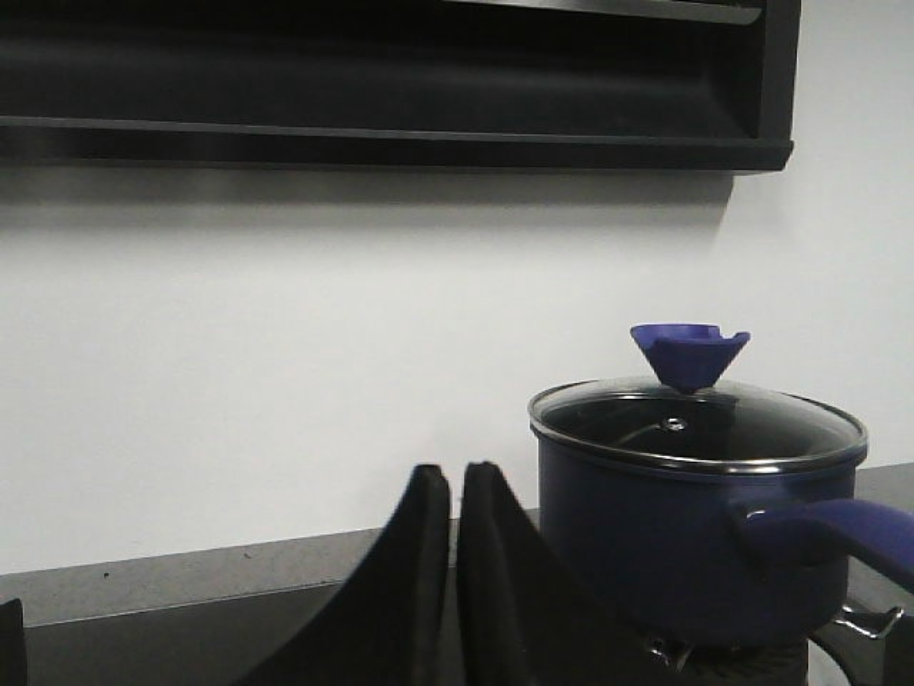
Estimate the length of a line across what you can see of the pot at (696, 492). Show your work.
Physical size ≈ 15.4 cm
Opposite edges: (646, 378), (791, 639)
Apparent size = √((791 − 646)² + (639 − 378)²) = 299 px
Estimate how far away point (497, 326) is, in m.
0.618
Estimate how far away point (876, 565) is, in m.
0.241
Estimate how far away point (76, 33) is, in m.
0.476
